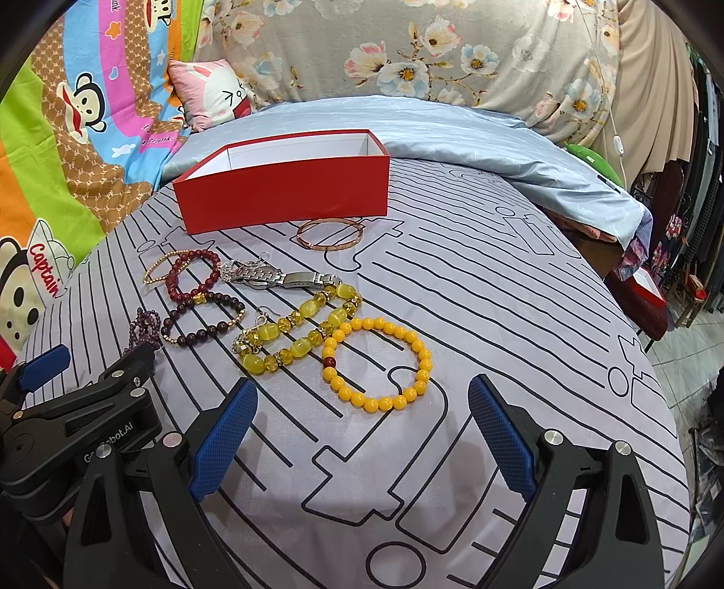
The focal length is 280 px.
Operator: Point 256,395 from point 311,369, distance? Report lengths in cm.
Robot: 4.7 cm
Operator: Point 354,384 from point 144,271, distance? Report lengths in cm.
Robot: 24.5 cm
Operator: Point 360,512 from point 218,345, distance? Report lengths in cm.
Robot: 13.2 cm
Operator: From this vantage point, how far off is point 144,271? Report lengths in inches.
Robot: 8.8 in
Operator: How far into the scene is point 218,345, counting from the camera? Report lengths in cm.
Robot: 16.5 cm
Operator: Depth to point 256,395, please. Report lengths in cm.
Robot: 11.2 cm
